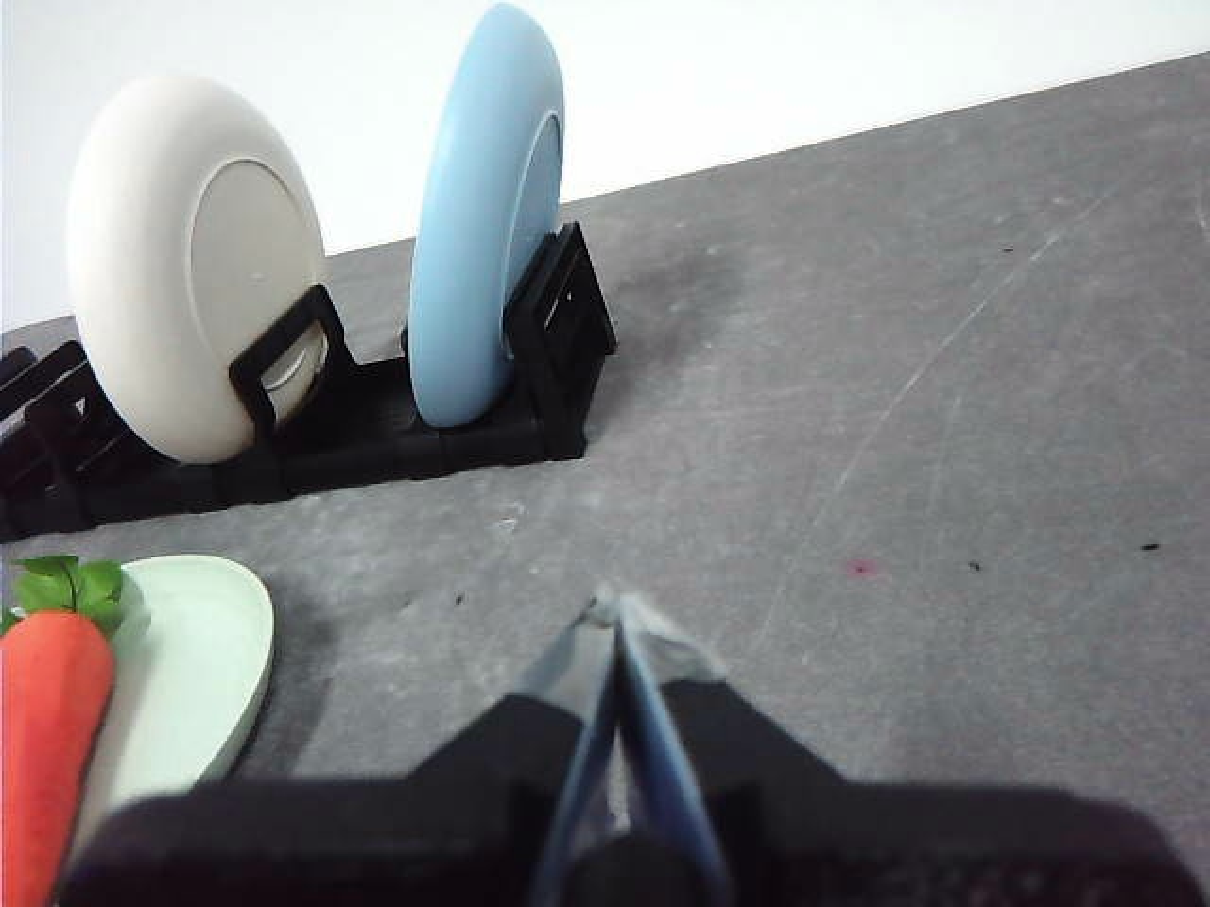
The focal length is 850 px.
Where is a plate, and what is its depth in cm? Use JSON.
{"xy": [195, 244], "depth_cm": 39.2}
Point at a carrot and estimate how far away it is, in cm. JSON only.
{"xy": [57, 660], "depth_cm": 32.6}
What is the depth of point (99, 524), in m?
0.488
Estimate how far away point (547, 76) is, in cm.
37.0
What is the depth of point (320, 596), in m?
0.375
